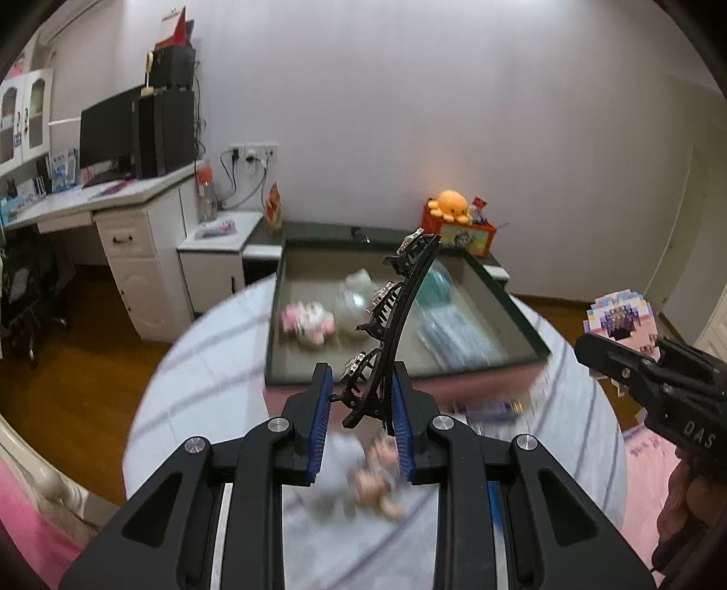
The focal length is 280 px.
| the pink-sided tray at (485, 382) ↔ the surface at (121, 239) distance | 118.9 cm |
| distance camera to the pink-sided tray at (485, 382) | 23.3 cm |
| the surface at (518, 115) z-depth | 103.5 cm |
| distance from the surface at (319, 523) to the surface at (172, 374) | 20.1 cm |
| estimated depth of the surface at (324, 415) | 9.4 cm |
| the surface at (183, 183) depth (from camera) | 95.8 cm |
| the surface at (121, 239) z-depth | 77.2 cm |
